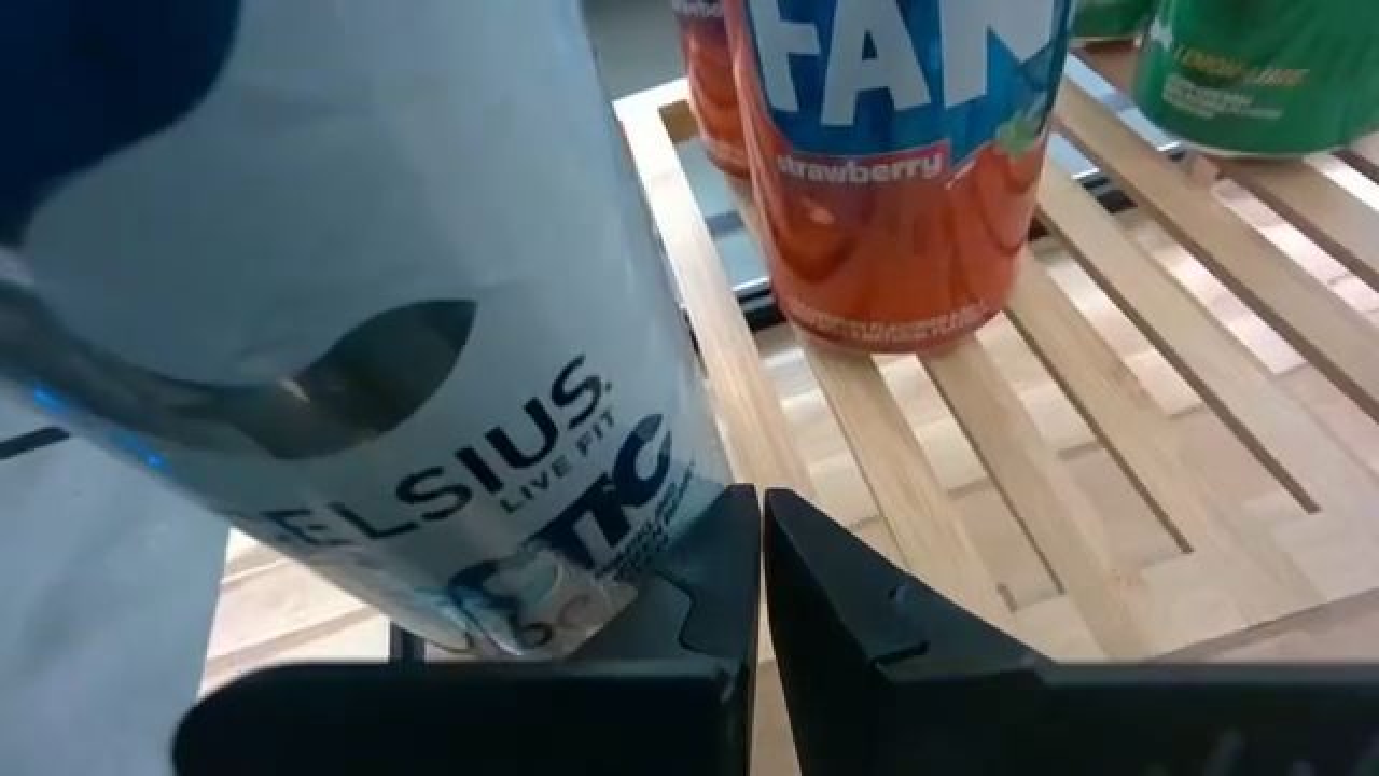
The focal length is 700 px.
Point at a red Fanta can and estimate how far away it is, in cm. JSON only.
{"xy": [895, 160], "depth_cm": 12.7}
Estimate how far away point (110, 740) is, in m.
1.30
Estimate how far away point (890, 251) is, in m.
0.14
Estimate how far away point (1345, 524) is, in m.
0.14
